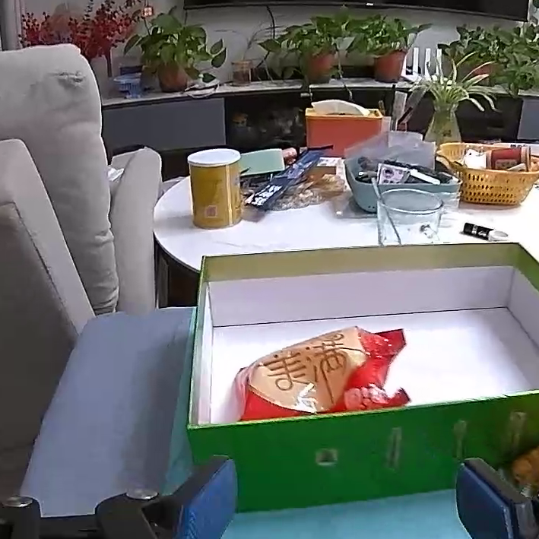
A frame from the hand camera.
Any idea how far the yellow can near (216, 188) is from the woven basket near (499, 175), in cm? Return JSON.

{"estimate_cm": 48.8}

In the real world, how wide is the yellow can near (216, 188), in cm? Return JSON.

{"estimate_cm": 8.2}

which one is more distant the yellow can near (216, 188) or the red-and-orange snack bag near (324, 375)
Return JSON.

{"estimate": "yellow can"}

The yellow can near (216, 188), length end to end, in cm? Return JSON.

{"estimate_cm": 12.9}

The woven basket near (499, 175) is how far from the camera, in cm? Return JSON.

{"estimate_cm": 95.5}

